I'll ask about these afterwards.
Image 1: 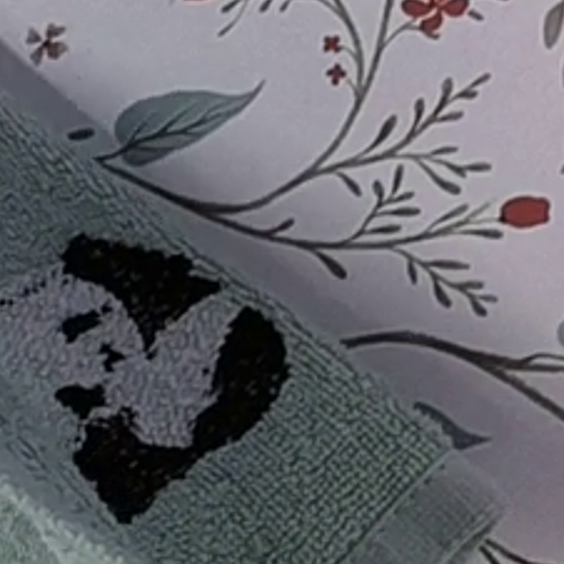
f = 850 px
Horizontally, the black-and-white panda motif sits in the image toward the left.
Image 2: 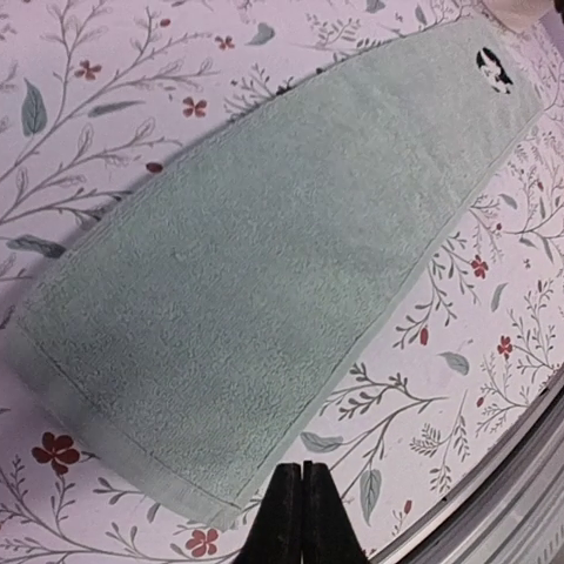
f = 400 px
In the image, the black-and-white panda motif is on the right.
